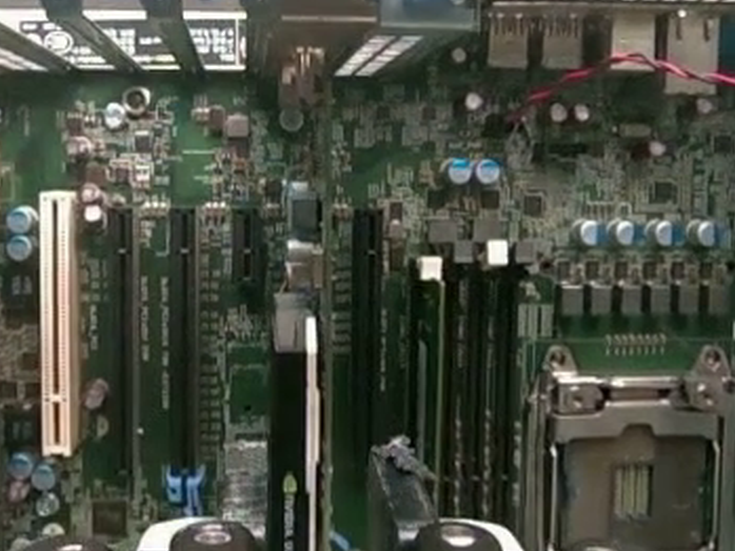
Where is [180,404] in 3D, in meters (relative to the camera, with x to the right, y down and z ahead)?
(-0.064, 0.044, 0.281)

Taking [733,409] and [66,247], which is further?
[733,409]

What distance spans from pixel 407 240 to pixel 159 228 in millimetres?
84

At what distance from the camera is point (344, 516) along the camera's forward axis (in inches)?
11.50

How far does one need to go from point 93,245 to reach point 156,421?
0.210ft

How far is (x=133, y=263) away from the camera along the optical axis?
0.27 metres

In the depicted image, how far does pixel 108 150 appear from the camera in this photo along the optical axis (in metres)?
0.27

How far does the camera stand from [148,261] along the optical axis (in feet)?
0.90

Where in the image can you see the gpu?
(293,436)

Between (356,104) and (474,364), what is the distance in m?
0.10

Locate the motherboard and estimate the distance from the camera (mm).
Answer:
(622,184), 294 mm

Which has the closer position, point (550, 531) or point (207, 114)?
point (207, 114)

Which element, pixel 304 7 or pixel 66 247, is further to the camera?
pixel 66 247

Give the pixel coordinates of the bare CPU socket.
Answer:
(634,484)

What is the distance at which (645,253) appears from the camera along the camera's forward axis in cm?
29.8

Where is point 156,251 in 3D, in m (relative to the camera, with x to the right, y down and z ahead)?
(-0.071, -0.008, 0.274)

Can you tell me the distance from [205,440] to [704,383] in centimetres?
17.4

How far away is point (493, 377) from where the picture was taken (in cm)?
29.3

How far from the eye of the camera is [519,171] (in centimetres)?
28.8

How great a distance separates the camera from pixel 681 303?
0.30 meters
